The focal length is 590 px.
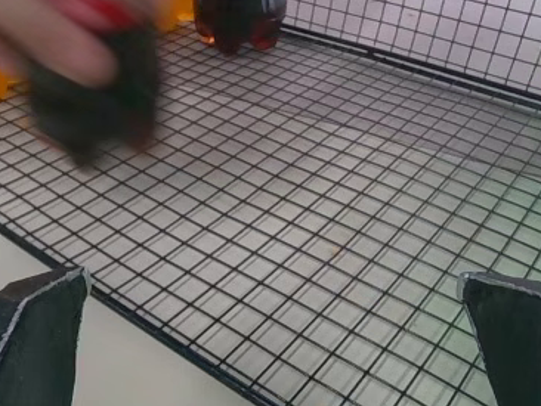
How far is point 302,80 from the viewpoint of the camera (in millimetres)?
366

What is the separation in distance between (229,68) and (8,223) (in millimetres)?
185

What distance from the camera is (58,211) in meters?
0.248

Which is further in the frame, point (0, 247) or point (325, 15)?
point (325, 15)

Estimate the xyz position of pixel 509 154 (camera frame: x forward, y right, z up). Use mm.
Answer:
(309, 122, 25)

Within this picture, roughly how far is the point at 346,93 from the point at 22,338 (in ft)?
1.006

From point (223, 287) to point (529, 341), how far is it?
145 millimetres

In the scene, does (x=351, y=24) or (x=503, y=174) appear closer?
(x=503, y=174)

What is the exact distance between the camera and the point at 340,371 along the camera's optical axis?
0.625ft

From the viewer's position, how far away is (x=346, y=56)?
0.396m

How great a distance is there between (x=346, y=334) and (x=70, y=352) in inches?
5.08

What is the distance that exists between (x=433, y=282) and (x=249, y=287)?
71mm

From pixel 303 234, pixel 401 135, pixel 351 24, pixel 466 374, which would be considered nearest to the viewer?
pixel 466 374

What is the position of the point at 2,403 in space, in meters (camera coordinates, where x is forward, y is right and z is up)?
(0.063, -0.030, -0.023)

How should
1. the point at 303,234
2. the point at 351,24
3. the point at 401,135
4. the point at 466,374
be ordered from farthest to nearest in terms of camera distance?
the point at 351,24
the point at 401,135
the point at 303,234
the point at 466,374

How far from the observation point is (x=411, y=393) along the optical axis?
0.185 m

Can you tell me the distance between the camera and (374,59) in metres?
0.392

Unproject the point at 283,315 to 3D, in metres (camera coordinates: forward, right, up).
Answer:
(0.210, 0.004, -0.040)

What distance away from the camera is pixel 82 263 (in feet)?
0.731

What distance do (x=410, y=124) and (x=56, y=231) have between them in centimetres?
19.6

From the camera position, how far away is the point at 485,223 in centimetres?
26.1

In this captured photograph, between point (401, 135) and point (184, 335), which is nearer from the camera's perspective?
point (184, 335)

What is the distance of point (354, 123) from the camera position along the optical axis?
0.328 m
